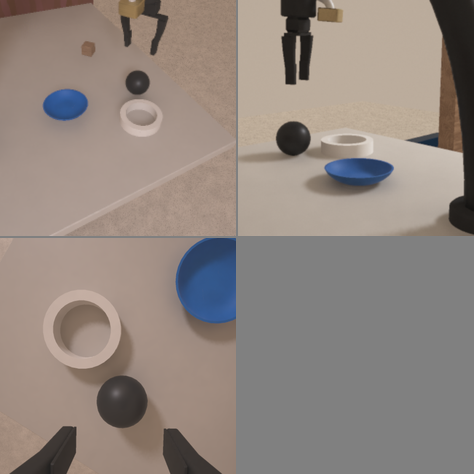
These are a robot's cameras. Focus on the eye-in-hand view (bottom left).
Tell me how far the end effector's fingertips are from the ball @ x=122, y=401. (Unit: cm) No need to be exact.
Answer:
about 8 cm
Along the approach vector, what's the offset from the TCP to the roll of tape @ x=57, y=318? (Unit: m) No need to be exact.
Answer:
about 0.12 m
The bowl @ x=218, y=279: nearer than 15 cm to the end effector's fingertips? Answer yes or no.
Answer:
no
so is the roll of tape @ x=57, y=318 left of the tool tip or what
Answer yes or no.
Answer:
yes
